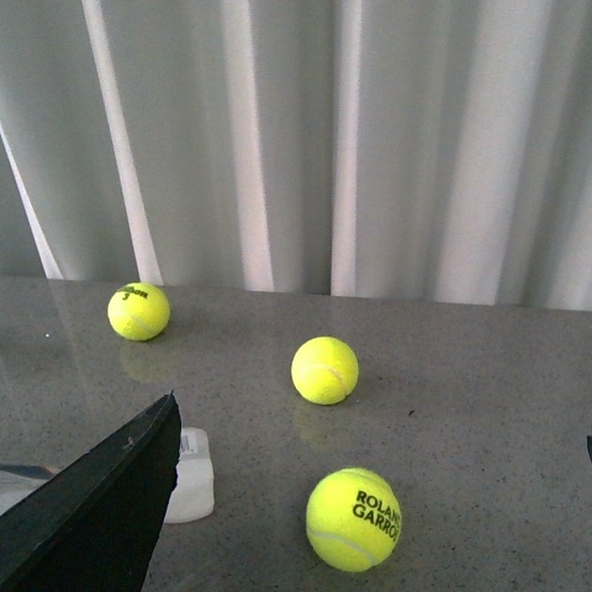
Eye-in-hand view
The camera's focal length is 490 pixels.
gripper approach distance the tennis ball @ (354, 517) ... 13.6 cm
